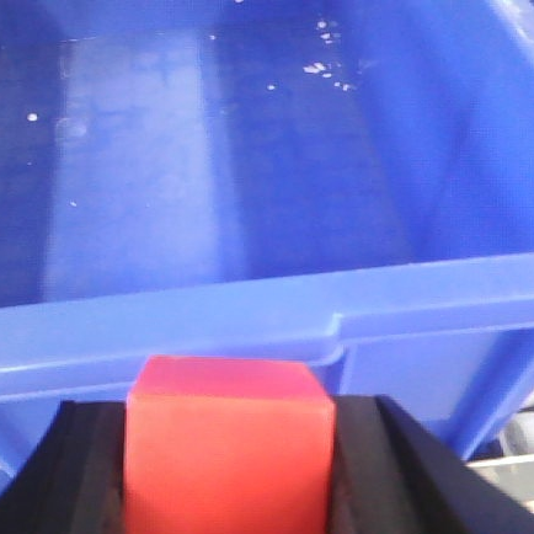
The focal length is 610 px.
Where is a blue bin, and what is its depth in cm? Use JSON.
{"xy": [362, 190], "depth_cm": 44.6}
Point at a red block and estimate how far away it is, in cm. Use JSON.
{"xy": [230, 437], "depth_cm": 9.5}
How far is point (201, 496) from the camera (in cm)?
9.6
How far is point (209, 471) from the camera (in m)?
0.095
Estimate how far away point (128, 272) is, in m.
0.412
